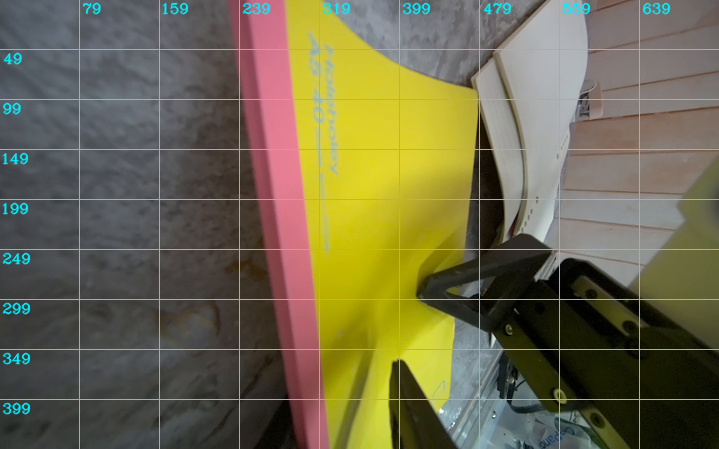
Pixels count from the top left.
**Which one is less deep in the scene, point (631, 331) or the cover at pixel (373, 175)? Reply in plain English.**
The cover at pixel (373, 175) is closest.

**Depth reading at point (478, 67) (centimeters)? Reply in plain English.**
15.6cm.

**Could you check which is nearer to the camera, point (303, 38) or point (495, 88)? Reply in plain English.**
Point (303, 38), it seems.

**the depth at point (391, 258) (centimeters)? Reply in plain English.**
Around 11.4cm.

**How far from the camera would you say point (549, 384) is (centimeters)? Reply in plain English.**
Depth: 13.8cm.

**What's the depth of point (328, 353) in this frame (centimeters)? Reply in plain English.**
It's 9.0cm away.

